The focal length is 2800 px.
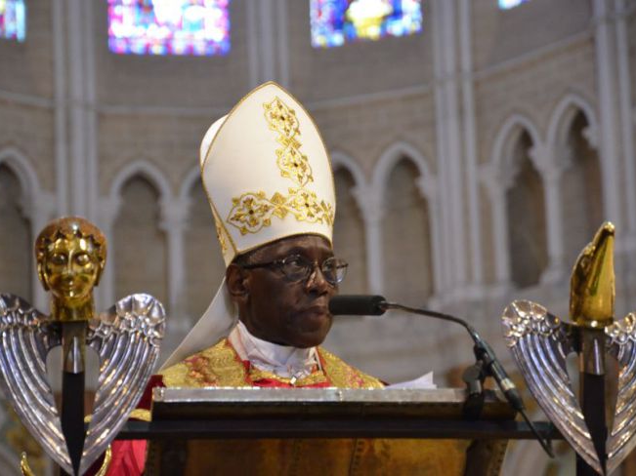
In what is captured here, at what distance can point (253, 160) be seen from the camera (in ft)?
28.6

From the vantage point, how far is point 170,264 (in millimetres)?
28347

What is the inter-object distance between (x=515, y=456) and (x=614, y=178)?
269 cm

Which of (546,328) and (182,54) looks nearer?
(546,328)

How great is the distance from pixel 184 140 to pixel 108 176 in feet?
3.06

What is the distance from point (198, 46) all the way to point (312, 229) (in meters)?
21.0

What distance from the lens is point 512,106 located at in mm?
26756

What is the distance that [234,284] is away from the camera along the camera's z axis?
337 inches

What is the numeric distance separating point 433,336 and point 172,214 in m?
3.23

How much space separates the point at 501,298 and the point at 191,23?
5.12m

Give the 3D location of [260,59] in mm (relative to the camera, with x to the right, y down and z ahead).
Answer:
(-591, -1829, 28674)

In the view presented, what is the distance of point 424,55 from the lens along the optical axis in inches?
1103

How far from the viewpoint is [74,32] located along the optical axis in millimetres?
28315

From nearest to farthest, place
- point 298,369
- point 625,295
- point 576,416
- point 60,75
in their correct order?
point 576,416 → point 298,369 → point 625,295 → point 60,75

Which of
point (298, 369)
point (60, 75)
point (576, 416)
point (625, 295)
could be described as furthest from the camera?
point (60, 75)

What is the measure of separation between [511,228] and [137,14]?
4778 mm

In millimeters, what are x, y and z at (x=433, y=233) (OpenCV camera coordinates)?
(1135, -43, 27530)

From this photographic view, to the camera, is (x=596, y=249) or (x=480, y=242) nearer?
(x=596, y=249)

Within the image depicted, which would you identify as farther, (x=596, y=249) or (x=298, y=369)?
(x=298, y=369)

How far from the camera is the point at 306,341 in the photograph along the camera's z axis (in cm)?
818

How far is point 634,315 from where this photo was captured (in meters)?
6.92

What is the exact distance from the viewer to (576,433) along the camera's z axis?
642 cm

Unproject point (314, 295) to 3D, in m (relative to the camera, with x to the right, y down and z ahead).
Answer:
(-0.01, 0.17, 8.09)
